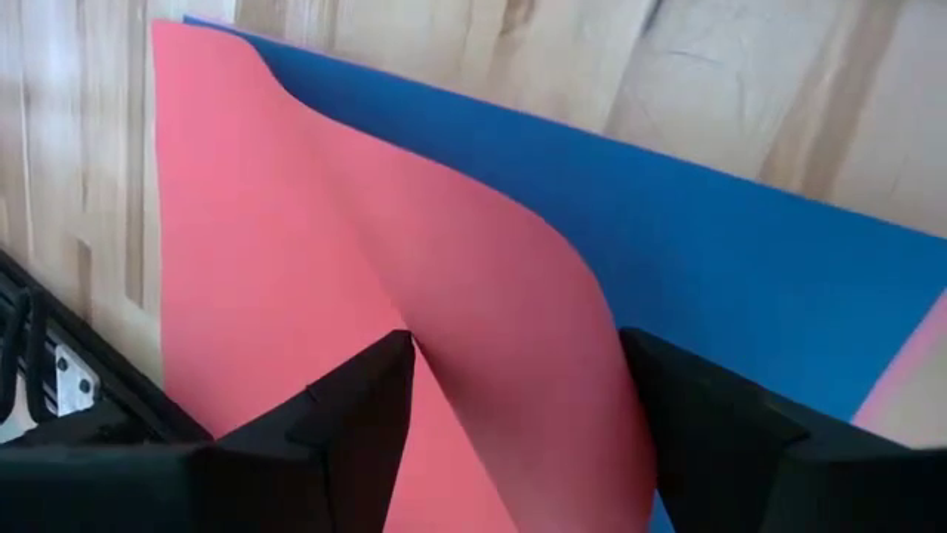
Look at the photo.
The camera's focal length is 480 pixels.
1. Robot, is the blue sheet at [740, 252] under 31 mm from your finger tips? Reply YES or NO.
NO
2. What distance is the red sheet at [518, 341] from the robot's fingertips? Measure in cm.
0.5 cm away.
